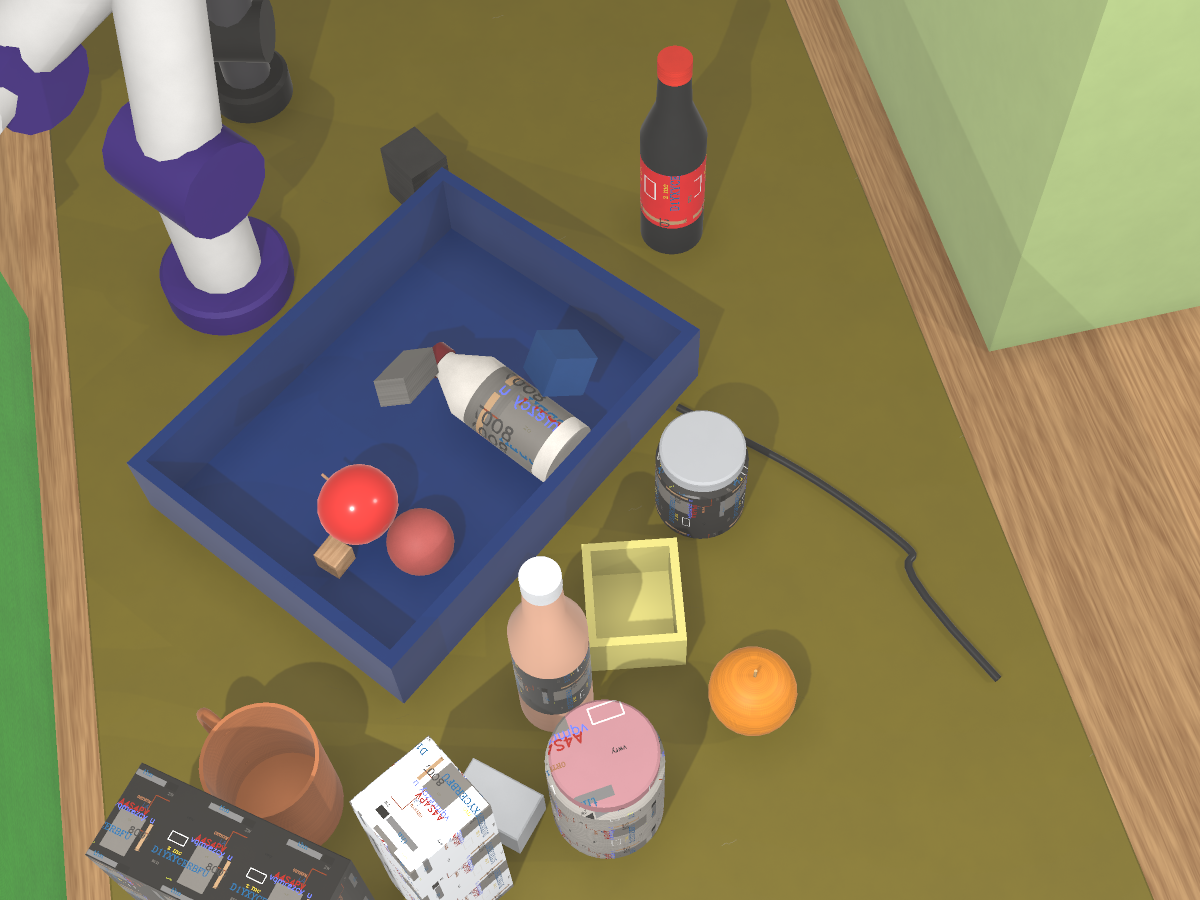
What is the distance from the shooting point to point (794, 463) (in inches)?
54.62

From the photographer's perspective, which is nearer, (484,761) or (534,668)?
(534,668)

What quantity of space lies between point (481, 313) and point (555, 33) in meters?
0.36

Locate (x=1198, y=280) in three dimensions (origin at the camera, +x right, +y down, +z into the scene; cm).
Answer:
(85.6, -24.3, 226.5)

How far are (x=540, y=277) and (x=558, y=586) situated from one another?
1.537ft

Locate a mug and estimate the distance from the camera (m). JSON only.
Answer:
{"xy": [272, 769], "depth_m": 1.263}

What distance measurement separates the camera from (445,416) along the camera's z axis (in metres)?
1.42

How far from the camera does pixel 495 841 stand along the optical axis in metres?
1.10

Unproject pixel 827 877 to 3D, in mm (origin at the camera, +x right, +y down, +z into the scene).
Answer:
(174, 328, 1213)

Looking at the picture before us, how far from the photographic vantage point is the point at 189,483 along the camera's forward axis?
1397 millimetres

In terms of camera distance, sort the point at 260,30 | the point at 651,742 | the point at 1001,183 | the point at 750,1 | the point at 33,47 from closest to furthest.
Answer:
the point at 651,742 < the point at 33,47 < the point at 260,30 < the point at 750,1 < the point at 1001,183

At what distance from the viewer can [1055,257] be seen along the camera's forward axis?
2.12m

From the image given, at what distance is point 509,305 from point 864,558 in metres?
0.41

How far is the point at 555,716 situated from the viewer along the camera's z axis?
4.087 feet

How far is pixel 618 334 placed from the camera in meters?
1.46

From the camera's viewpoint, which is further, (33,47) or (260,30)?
(260,30)

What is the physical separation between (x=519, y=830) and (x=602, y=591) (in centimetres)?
22.5

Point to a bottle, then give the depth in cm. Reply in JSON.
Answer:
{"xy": [673, 159], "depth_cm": 139.1}

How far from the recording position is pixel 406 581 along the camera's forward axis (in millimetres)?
1344
